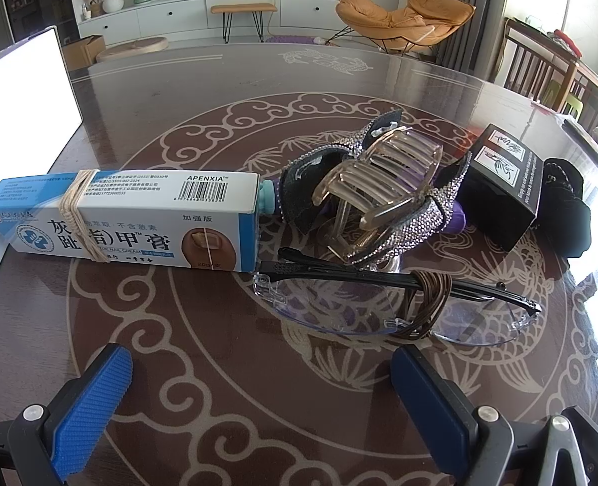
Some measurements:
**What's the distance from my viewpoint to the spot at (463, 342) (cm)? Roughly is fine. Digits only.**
13

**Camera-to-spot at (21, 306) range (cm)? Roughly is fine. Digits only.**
12

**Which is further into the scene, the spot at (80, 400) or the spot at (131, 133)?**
spot at (131, 133)

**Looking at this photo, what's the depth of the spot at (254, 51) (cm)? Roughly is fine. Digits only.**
37

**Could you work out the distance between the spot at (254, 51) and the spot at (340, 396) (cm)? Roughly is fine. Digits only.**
42

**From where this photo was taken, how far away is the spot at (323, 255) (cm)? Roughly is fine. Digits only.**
16

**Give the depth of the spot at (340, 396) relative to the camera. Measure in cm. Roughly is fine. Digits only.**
11

